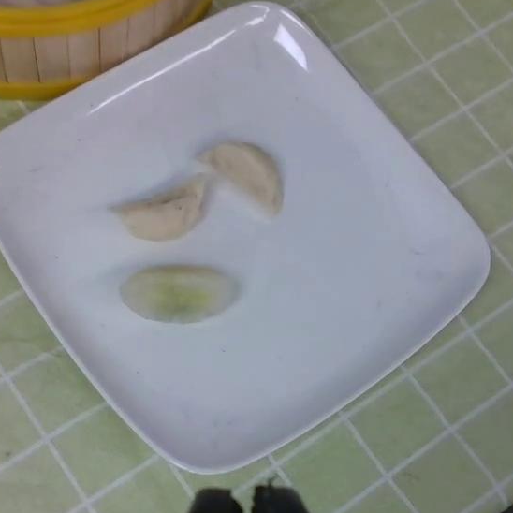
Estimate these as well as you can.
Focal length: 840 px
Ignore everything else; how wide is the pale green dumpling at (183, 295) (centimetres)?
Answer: 3.2 centimetres.
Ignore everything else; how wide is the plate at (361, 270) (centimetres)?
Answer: 23.8 centimetres.
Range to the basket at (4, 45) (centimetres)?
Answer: 46.0 centimetres.
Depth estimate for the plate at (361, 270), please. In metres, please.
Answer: 0.495 metres.
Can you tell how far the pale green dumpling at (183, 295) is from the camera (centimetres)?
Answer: 45.6 centimetres.
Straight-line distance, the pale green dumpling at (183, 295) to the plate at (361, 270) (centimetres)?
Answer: 11.1 centimetres.
